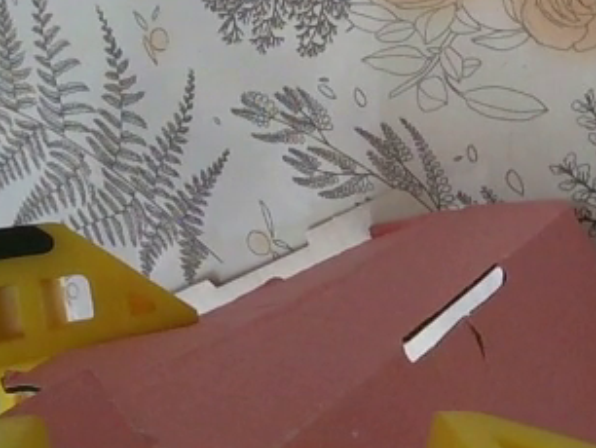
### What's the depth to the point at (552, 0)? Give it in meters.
Roughly 0.187 meters.

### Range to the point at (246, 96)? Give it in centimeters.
Estimated at 23.2 centimeters.

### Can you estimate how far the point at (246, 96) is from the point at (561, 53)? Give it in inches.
Just about 3.6 inches.

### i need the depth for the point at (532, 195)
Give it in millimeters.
Maybe 201 millimeters.

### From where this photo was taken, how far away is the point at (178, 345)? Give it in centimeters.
Looks like 14.0 centimeters.

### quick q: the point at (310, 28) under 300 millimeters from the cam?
yes

